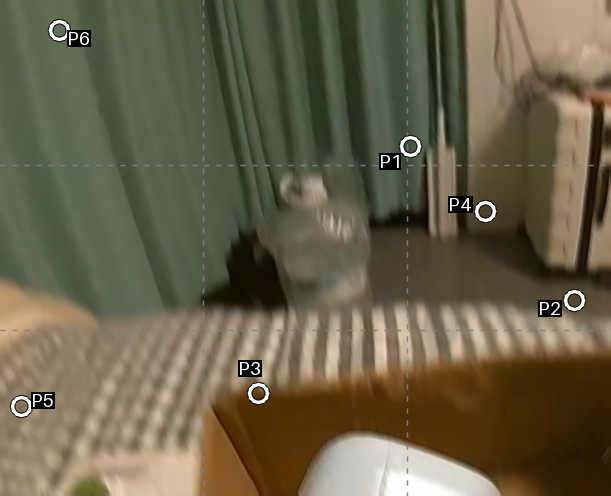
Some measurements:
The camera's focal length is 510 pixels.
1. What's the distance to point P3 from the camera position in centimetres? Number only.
18.7
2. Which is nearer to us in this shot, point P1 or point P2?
point P2
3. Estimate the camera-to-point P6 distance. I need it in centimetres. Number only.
105.9
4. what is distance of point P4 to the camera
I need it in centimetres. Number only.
196.0
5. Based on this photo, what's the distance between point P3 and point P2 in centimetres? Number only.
159.3
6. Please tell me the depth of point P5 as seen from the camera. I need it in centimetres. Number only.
39.2
